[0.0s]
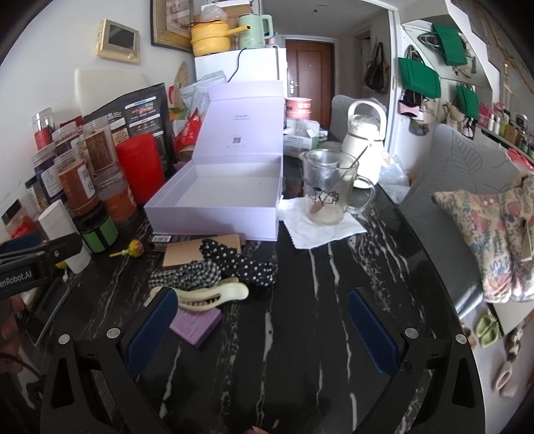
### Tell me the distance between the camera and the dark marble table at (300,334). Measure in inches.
8 inches

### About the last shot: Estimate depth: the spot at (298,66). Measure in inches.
115 inches

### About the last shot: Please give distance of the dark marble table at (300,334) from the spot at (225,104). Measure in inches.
23 inches

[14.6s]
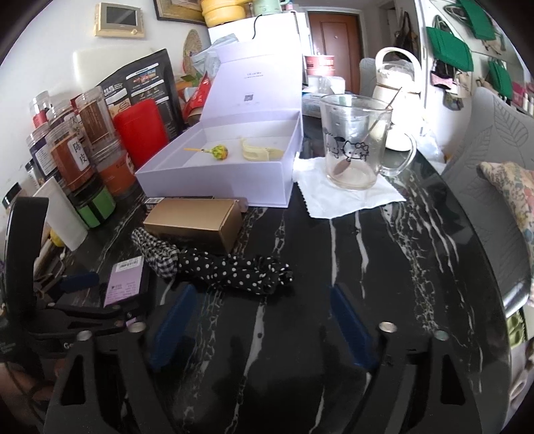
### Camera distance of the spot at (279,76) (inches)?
14 inches

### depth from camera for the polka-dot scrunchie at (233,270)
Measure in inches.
6 inches

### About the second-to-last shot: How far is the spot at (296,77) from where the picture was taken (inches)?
121 inches

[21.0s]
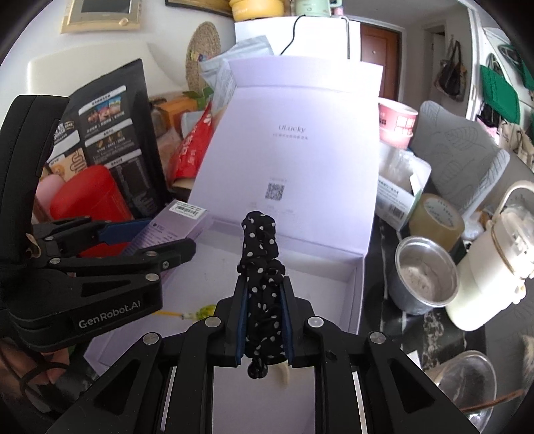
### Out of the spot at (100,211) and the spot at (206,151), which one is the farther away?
the spot at (206,151)

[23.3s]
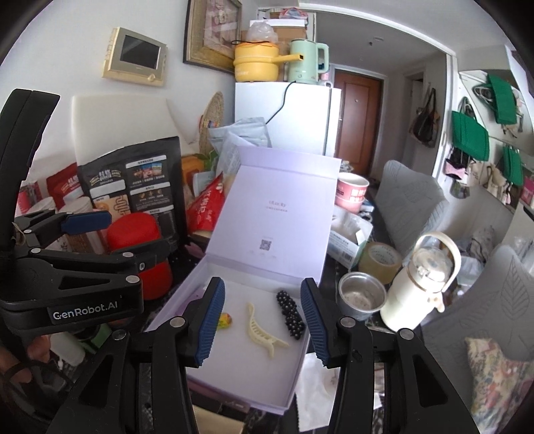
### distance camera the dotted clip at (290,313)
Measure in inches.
13 inches

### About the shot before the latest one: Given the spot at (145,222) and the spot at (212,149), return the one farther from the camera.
the spot at (212,149)

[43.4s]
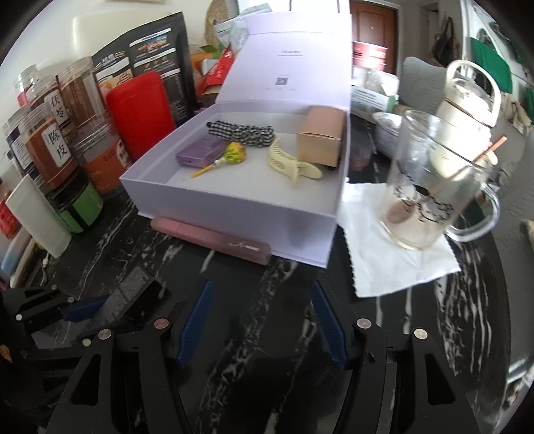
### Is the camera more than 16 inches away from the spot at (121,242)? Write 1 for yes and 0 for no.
0

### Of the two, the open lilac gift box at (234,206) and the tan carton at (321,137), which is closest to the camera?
the open lilac gift box

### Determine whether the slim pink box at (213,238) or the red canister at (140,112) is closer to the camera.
the slim pink box

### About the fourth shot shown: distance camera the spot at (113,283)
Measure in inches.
3 inches

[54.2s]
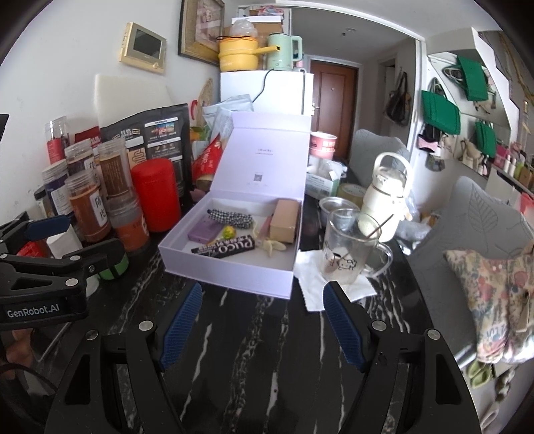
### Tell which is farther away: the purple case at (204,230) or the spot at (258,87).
the spot at (258,87)

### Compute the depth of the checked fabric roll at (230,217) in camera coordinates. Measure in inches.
17 inches

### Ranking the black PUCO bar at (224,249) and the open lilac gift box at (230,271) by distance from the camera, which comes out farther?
the black PUCO bar

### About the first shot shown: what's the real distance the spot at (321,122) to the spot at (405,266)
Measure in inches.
159 inches

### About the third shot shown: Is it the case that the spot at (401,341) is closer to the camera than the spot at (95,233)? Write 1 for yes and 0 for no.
0

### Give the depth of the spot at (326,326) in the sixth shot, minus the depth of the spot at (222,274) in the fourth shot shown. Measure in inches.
-6 inches

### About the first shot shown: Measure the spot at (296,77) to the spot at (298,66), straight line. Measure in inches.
9 inches

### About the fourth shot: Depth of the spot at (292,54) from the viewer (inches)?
29 inches

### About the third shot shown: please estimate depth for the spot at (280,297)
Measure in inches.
4 inches

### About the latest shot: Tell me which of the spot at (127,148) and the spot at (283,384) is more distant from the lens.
the spot at (127,148)

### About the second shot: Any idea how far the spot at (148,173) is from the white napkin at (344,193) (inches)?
10 inches

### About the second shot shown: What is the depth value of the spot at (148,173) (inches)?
10 inches

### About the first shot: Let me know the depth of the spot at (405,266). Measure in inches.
10 inches

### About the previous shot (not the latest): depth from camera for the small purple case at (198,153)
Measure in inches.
10 inches

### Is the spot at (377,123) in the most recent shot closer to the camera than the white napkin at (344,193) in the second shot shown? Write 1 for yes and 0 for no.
0

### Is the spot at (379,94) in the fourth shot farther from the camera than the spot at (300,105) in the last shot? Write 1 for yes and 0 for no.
1

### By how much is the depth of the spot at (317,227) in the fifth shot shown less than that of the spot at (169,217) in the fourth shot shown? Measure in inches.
10 inches

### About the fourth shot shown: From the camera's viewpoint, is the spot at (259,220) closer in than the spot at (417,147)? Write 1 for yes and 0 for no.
1

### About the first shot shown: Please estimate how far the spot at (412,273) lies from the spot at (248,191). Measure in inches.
14 inches

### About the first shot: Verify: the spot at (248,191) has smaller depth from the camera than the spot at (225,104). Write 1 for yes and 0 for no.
1

